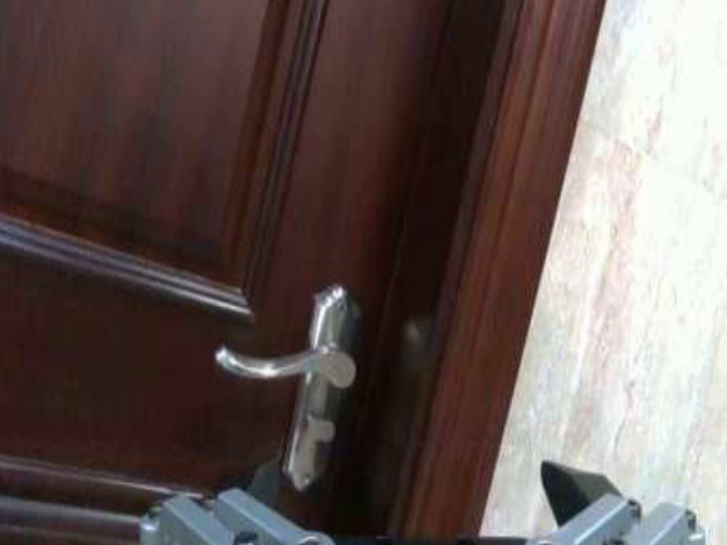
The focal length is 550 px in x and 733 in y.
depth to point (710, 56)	49.1 centimetres
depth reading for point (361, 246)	49.9 centimetres
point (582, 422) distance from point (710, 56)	27.5 centimetres
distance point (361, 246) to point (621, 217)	22.8 centimetres
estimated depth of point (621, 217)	47.5 centimetres
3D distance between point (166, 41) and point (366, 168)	17.7 centimetres
